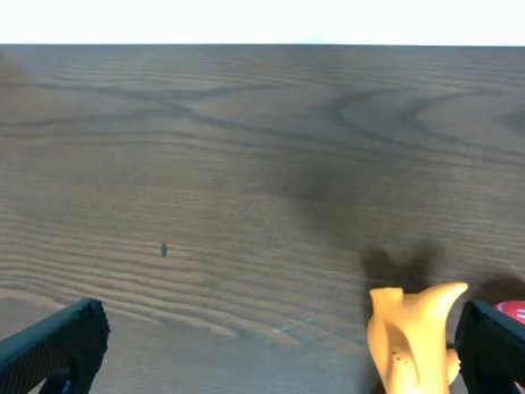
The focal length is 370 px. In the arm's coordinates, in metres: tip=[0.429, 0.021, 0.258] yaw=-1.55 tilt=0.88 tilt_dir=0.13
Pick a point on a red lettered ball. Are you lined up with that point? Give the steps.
Red lettered ball: pixel (524, 310)
Going straight down, the gripper lands at: (308, 344)
Offset right in the picture: about 0.163 m
Offset up in the picture: about 0.023 m
Picture right, in the arm's axes = (cos(yaw), sin(yaw)) = (cos(-1.55), sin(-1.55)) = (0.021, -1.000)
Picture up, in the arm's axes = (-sin(yaw), cos(yaw)) = (1.000, 0.021)
Move = offset right * picture right + offset up * picture up = 0.163 * (0.021, -1.000) + 0.023 * (1.000, 0.021) = (0.026, -0.163) m
New position = tip + move = (0.429, 0.021) + (0.026, -0.163) = (0.455, -0.142) m
Length of the move = sqrt(0.026^2 + (-0.163)^2) = 0.165 m
Lined up (within 0.02 m)? 0.165 >= 0.02, so no
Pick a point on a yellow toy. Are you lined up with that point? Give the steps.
Yellow toy: pixel (417, 366)
Going straight down, the gripper lands at: (308, 344)
Offset right in the picture: about 0.078 m
Offset up in the picture: about -0.016 m
Picture right, in the arm's axes = (cos(yaw), sin(yaw)) = (cos(-1.55), sin(-1.55)) = (0.021, -1.000)
Picture up, in the arm's axes = (-sin(yaw), cos(yaw)) = (1.000, 0.021)
Move = offset right * picture right + offset up * picture up = 0.078 * (0.021, -1.000) + (-0.016) * (1.000, 0.021) = (-0.014, -0.078) m
New position = tip + move = (0.429, 0.021) + (-0.014, -0.078) = (0.415, -0.057) m
Length of the move = sqrt((-0.014)^2 + (-0.078)^2) = 0.079 m
Lined up (within 0.02 m)? 0.079 >= 0.02, so no
